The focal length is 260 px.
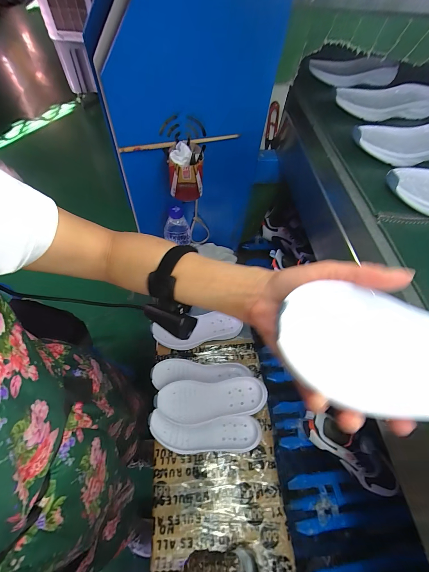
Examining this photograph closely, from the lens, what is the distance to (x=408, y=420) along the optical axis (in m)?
0.182

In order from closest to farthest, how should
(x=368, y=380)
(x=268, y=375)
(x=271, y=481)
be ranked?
(x=368, y=380), (x=271, y=481), (x=268, y=375)

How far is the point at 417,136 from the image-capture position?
452 mm

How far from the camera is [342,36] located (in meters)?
0.427

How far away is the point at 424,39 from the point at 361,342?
22.63 inches

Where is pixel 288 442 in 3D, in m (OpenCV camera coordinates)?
(0.163, 0.341, 0.570)

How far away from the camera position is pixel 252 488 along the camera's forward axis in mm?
494

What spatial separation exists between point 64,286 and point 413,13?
1.465 m

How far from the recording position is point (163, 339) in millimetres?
609

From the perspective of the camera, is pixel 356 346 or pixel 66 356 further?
pixel 66 356

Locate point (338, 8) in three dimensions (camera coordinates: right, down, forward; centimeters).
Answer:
(18.4, -41.2, 38.6)

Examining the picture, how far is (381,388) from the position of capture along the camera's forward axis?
0.605ft

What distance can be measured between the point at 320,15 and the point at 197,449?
75.9 cm

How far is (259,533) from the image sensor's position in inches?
18.18

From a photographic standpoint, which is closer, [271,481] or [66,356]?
[66,356]

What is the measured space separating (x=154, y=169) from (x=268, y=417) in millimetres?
587

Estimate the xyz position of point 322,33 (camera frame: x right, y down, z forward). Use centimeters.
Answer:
(17.1, -40.1, 41.3)

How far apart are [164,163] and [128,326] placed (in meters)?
0.999

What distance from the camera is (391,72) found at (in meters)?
0.574

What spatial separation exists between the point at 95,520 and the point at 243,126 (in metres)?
0.719

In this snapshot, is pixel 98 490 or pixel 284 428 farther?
pixel 284 428

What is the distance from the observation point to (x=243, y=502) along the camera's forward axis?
482 millimetres

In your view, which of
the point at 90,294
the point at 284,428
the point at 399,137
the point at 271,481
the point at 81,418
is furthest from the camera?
the point at 90,294
